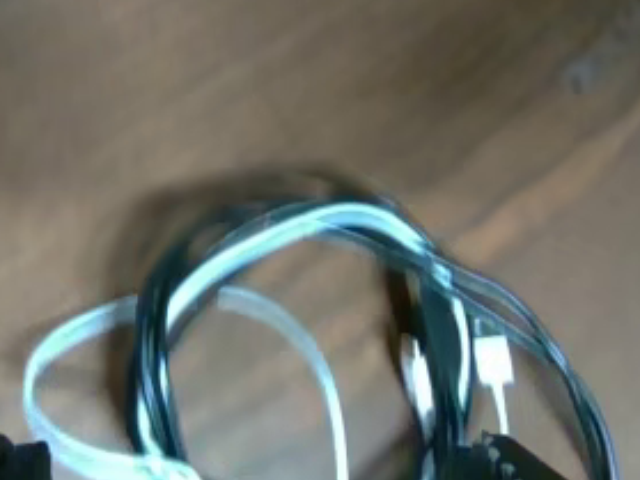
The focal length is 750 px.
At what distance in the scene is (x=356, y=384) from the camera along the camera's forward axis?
0.281 metres

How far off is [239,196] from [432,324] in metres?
0.087

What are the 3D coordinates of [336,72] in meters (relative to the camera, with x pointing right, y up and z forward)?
(0.006, 0.066, 0.294)

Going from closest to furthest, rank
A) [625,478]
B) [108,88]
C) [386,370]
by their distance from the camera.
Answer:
1. [108,88]
2. [386,370]
3. [625,478]

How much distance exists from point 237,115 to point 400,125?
69mm

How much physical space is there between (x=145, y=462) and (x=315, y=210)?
0.103 metres

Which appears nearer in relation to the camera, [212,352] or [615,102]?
[212,352]

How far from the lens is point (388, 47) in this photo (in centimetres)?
30.6

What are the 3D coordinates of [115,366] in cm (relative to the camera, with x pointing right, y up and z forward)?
(-6.8, -4.2, 24.4)

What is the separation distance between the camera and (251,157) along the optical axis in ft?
0.900

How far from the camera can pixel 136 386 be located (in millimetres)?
237

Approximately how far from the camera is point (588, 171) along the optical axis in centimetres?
34.3

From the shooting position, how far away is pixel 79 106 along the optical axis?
0.819 feet

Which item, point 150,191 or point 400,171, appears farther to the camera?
point 400,171

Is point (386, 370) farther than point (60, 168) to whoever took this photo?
Yes

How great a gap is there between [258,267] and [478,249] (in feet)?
0.316

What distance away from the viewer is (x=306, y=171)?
28.3 cm

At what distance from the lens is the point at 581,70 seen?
349 millimetres

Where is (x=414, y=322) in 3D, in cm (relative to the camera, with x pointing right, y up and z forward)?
(3.5, -3.1, 29.2)

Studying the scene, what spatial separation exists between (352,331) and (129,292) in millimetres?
85

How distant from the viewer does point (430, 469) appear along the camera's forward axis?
287 mm

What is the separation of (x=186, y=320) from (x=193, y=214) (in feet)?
0.123

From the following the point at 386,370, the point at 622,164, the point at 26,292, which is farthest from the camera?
the point at 622,164
